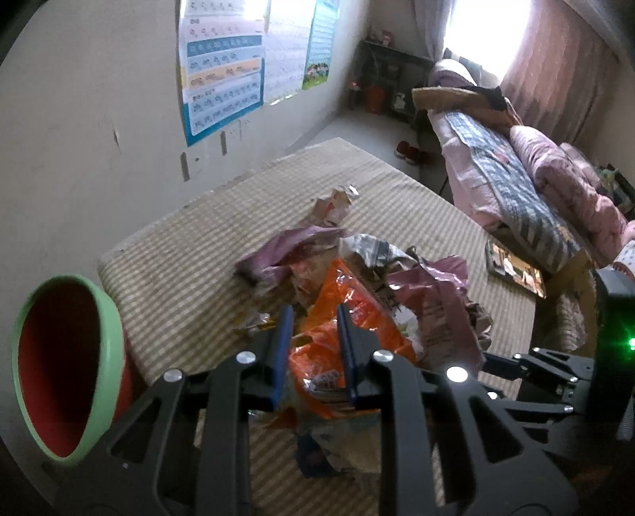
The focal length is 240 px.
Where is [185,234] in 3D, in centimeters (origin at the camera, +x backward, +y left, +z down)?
(-29.4, 17.5, -2.0)

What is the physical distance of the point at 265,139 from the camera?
0.94 metres

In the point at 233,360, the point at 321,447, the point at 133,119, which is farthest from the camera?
the point at 133,119

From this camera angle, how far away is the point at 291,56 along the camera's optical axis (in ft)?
2.63

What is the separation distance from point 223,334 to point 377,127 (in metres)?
2.08

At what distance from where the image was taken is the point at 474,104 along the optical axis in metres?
1.04

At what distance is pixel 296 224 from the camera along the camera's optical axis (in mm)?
334

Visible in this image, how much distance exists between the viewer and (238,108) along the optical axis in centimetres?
67.9

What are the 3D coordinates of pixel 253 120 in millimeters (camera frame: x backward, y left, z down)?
(-796, 233, -479)

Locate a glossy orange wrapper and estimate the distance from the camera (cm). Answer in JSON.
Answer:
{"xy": [370, 318], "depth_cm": 16.1}

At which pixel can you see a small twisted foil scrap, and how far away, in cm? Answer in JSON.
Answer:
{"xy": [335, 201], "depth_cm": 31.8}

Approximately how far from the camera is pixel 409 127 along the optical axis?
6.662ft

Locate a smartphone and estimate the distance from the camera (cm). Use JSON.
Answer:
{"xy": [516, 272], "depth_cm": 32.7}

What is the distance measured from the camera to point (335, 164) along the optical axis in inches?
17.75

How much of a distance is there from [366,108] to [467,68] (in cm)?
122.7

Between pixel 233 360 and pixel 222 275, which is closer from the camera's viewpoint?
pixel 233 360

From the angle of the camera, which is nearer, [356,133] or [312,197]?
[312,197]

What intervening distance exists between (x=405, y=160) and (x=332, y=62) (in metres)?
0.83

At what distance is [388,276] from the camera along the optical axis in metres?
0.18

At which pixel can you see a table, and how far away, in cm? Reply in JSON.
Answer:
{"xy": [167, 246], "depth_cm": 27.8}

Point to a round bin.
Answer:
(64, 365)

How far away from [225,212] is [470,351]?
33.3 centimetres
